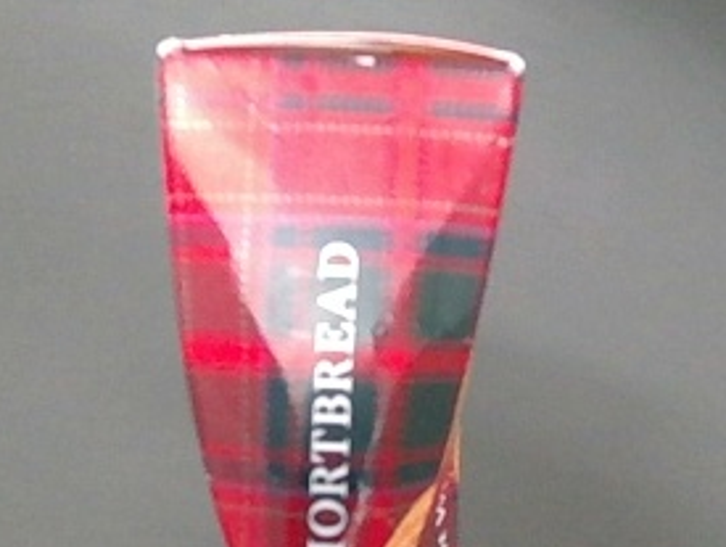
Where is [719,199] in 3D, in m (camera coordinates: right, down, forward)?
(0.201, -0.041, 0.578)

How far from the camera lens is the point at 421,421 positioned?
0.371 ft

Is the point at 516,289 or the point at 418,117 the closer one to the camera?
the point at 418,117

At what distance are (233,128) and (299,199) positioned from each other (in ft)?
0.034

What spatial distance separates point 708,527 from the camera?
23.41 inches

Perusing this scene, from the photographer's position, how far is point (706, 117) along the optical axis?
57.4 cm

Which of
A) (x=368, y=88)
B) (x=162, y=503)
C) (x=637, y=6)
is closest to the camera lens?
(x=368, y=88)

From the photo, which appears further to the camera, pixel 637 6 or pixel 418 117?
pixel 637 6

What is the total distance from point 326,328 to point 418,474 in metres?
0.021

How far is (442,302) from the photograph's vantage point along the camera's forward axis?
11.1 centimetres

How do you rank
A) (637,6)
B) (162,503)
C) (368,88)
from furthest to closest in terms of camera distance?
1. (162,503)
2. (637,6)
3. (368,88)

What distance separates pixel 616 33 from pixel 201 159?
0.503 meters

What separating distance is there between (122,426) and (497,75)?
0.543 m

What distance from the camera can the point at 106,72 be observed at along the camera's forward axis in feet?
1.967

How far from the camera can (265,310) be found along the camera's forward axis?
0.110 metres

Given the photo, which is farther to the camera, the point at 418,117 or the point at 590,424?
the point at 590,424

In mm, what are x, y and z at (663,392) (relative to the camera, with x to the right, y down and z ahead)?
(177, 70, 590)

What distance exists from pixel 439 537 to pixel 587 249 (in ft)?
1.450

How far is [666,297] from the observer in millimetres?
585

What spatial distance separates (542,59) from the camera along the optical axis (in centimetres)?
57.9

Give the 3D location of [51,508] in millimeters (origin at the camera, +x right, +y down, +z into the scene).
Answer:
(-192, 146, 627)

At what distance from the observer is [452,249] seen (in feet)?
0.363

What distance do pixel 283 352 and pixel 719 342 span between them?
1.712 feet
